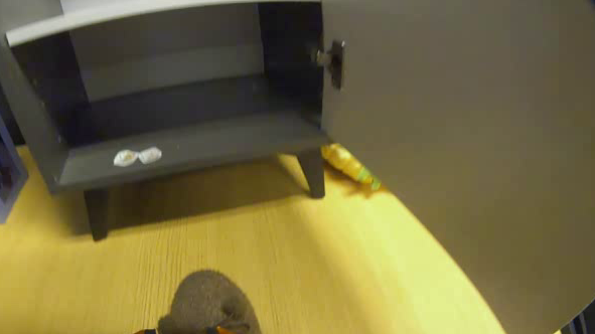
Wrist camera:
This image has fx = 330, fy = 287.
Depth estimate for the floor at (x=11, y=294), please.
Roughly 26.1 centimeters
how much further is the point at (x=193, y=12) than the point at (x=430, y=110) from the cam
Roughly 25.3 centimeters
How far away does the cabinet at (x=152, y=22) sit from the point where this was shot?
Roughly 47.9 centimeters
what's the real distance the point at (x=422, y=66) to the cabinet at (x=152, y=22)
Roughly 45.3 centimeters
Let me check the distance from the floor at (x=11, y=294) to the point at (x=308, y=125).
Roughly 45.9 centimeters
What's the camera depth reading for the point at (x=249, y=296)?
Roughly 32.7 centimeters
Is the point at (x=308, y=125) nearer the camera than the point at (x=422, y=66) is?
No
